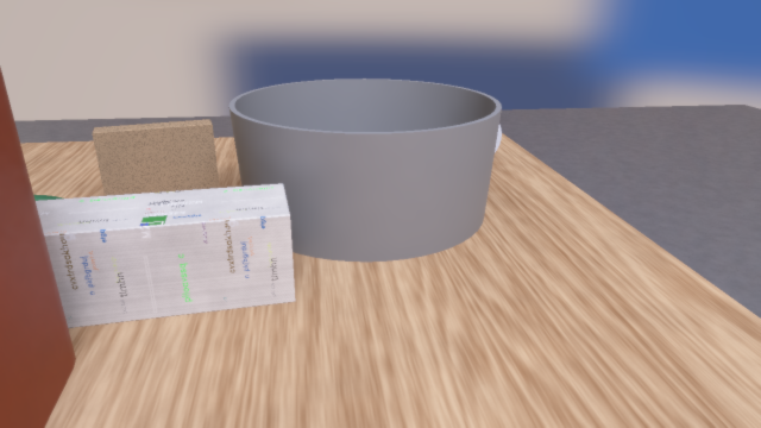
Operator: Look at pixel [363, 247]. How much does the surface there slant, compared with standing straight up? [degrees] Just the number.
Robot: 4
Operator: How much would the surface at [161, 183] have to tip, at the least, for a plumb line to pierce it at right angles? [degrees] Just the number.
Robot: 90
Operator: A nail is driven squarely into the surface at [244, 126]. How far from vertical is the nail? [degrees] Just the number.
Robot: 87
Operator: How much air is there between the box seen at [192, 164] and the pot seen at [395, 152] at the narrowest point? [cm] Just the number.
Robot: 3.2
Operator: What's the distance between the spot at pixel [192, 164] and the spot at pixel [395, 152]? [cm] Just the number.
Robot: 24.4
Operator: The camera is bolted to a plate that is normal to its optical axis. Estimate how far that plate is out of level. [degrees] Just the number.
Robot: 67
